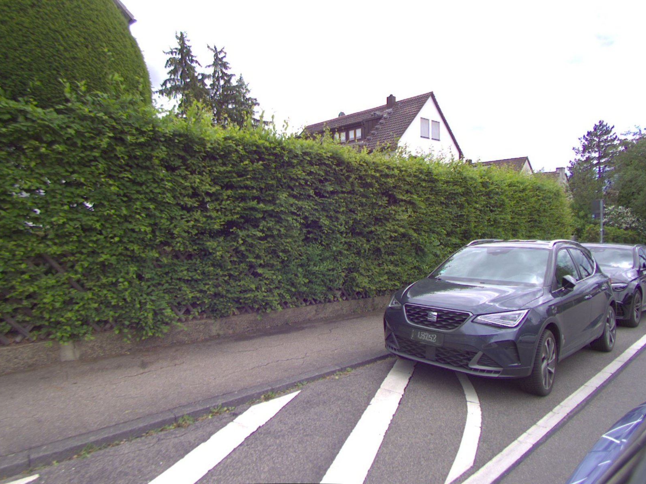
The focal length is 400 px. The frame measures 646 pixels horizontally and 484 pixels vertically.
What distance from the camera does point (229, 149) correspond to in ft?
17.3

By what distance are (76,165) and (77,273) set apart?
112 centimetres

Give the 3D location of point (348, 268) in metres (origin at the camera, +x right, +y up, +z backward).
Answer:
(0.47, -0.46, -7.46)

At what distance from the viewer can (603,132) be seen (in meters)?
70.6

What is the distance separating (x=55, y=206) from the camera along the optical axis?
3.93 meters

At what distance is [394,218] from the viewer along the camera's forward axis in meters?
8.11

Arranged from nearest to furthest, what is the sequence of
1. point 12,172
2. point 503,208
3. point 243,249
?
point 12,172, point 243,249, point 503,208

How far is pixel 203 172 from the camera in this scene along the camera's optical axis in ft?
18.0

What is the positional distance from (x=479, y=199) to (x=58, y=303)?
9.36 metres

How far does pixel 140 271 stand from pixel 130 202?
0.81 metres

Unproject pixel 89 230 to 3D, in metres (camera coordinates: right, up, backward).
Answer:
(-2.59, 0.13, -4.27)

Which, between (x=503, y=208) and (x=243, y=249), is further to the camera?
(x=503, y=208)

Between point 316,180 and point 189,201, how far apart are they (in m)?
2.38

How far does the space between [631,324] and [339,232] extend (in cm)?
556

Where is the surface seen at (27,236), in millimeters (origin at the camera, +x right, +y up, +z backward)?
(-3016, 48, -3881)

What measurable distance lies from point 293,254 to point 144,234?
2401 mm

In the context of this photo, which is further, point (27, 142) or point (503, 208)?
point (503, 208)

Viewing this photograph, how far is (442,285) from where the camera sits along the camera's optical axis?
4.69m

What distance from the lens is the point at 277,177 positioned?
5932mm

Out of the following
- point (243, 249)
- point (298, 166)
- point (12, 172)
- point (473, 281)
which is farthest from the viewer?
point (298, 166)

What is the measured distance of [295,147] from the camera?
6.25 metres

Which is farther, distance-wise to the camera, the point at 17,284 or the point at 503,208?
the point at 503,208

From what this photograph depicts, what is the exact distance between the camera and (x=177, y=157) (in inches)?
190
